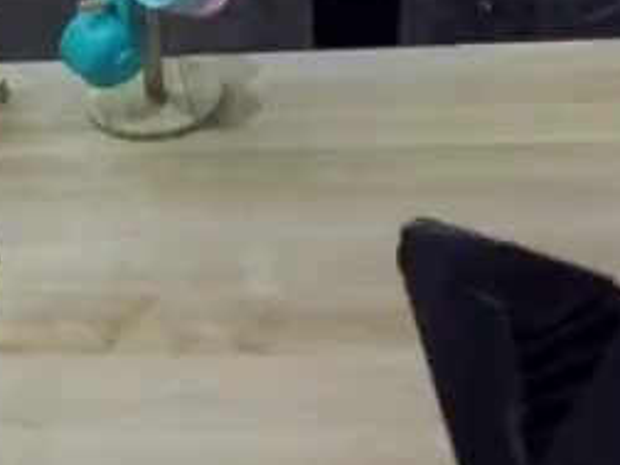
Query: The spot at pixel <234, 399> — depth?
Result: 44.2 cm
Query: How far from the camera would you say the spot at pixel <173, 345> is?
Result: 46.7 cm
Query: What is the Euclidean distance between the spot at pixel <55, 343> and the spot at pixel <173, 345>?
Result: 6.3 cm
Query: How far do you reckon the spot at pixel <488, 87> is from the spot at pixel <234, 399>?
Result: 33.0 cm
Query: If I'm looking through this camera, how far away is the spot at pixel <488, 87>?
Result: 66.0 cm
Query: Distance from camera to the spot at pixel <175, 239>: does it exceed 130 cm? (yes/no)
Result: No
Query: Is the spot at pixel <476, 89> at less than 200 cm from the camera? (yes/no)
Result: Yes
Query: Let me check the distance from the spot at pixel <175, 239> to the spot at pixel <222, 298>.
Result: 5.7 cm
